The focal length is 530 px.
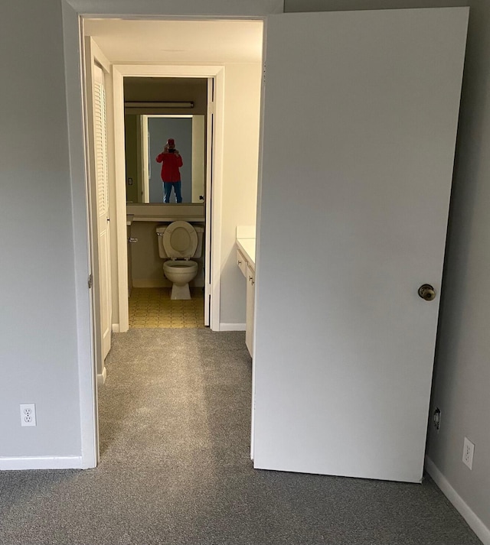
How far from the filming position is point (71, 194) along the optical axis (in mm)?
2279

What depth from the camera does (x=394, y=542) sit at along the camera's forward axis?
2.07m

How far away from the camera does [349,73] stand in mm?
2139

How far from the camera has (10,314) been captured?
2.37 m

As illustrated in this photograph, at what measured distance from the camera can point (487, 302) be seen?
2.07 metres

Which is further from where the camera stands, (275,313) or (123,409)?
(123,409)

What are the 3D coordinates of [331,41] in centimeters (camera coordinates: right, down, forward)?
(34, -93, 212)

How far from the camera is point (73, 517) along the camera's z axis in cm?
217

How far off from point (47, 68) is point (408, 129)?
150cm

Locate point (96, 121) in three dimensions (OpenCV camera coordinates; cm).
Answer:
(-97, -99, 346)

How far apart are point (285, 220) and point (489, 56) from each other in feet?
3.32

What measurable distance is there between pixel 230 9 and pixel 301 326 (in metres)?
1.37

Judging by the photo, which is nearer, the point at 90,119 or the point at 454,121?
the point at 454,121

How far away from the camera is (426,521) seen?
2188 mm

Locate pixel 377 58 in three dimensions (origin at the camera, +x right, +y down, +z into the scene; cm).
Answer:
(53, -86, 212)

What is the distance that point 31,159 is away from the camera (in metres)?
2.25

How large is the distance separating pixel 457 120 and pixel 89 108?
1926 millimetres

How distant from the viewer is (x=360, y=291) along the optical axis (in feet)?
7.58

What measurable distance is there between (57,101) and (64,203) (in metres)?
0.43

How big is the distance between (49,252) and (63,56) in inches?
32.4

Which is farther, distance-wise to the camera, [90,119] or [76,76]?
[90,119]
